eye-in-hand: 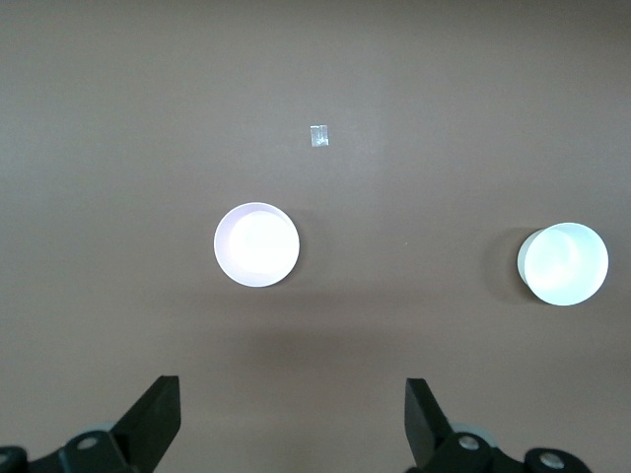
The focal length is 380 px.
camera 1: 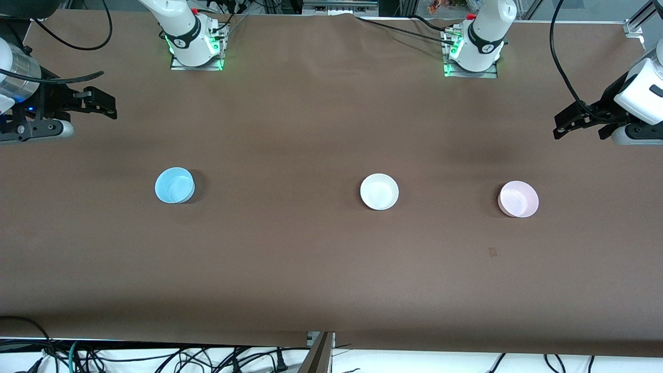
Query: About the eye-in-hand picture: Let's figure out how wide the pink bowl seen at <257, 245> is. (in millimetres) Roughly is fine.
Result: 122 mm
